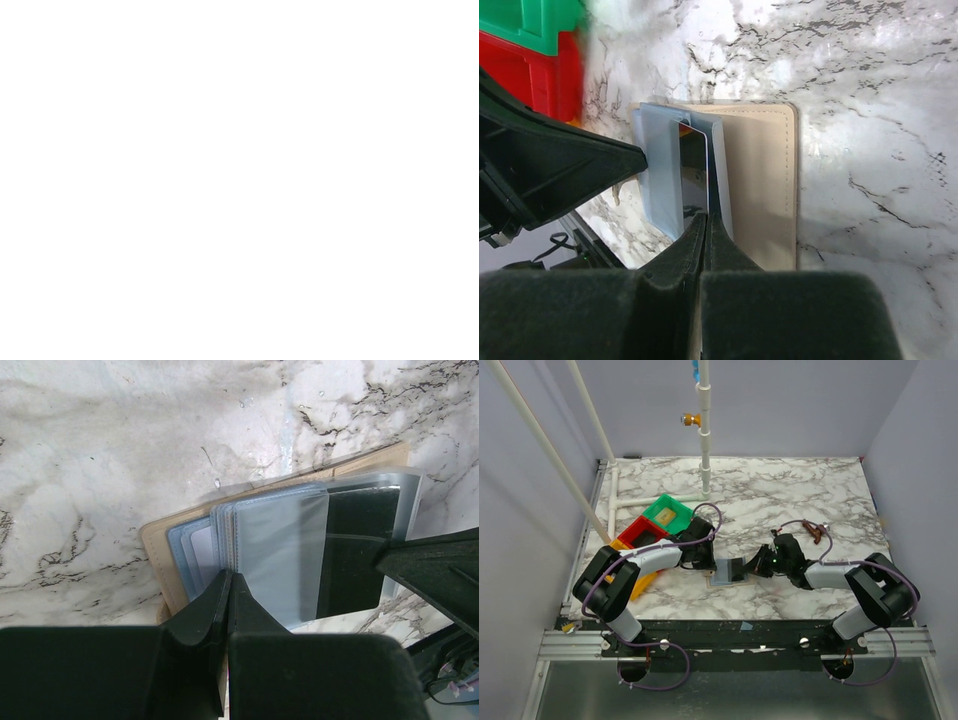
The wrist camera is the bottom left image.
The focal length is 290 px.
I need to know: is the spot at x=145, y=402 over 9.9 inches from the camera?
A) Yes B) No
B)
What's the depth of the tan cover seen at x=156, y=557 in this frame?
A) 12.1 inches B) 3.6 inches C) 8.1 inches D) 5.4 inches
D)
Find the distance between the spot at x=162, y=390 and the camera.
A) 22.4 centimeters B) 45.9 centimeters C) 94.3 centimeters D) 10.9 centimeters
D)
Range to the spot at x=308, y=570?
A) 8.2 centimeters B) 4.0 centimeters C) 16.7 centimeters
C)
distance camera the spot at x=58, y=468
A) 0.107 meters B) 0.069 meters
A)
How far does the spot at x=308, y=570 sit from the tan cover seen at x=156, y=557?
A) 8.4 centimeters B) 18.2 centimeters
A)
